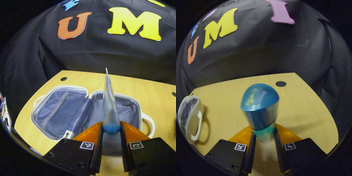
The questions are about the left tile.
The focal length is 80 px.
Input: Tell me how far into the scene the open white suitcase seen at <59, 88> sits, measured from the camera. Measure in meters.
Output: About 0.387 meters.
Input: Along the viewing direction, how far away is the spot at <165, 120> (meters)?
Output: About 0.186 meters.
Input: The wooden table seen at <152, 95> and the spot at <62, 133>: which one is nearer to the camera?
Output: The spot at <62, 133>.
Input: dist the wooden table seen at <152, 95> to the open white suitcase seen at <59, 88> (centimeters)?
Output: About 51.3 centimeters.
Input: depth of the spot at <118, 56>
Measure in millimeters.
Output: About 419 millimeters.
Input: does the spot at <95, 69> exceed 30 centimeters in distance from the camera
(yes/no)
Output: Yes.
